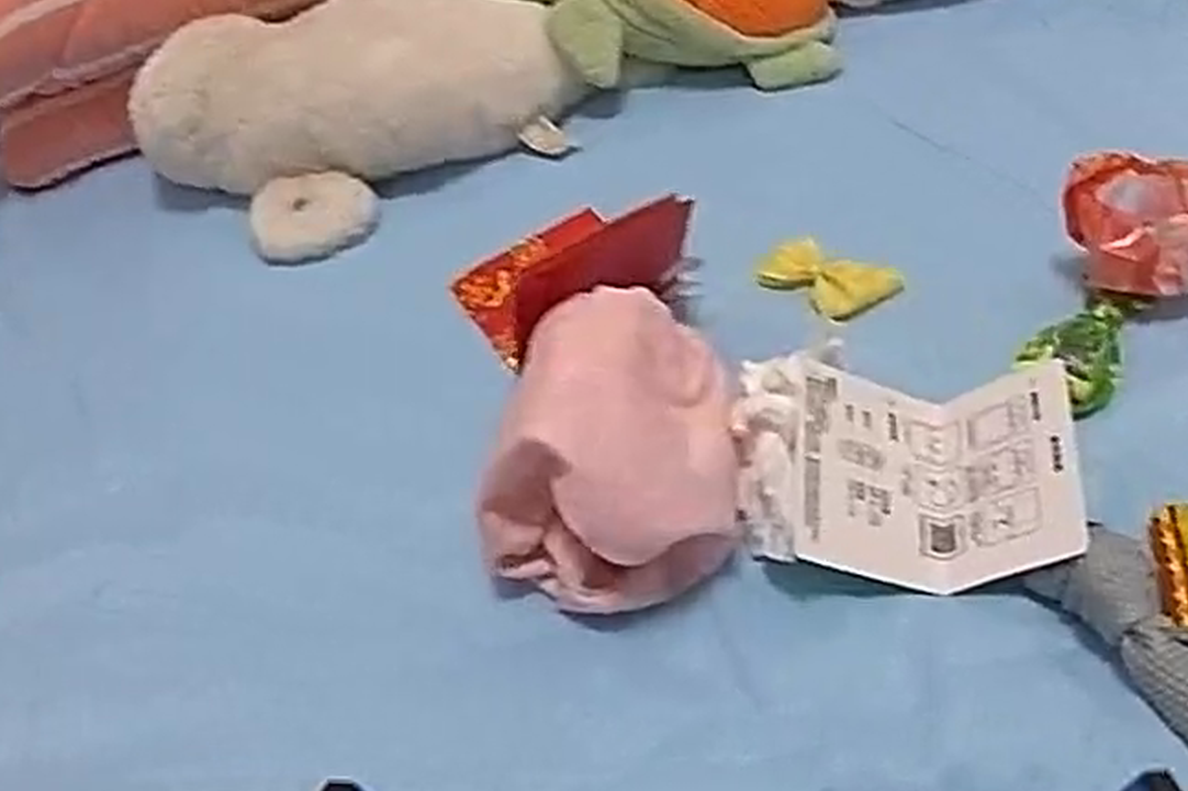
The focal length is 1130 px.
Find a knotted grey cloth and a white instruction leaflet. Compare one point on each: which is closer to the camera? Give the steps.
Knotted grey cloth: pixel (1181, 676), depth ≈ 37.7 cm
White instruction leaflet: pixel (917, 494), depth ≈ 44.6 cm
Comparison: 37.7 < 44.6
Closer: knotted grey cloth
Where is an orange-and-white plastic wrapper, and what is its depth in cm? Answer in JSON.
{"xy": [1161, 228], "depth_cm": 48.7}
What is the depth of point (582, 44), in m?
0.622
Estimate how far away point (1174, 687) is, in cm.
37.7
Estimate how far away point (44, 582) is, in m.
0.474
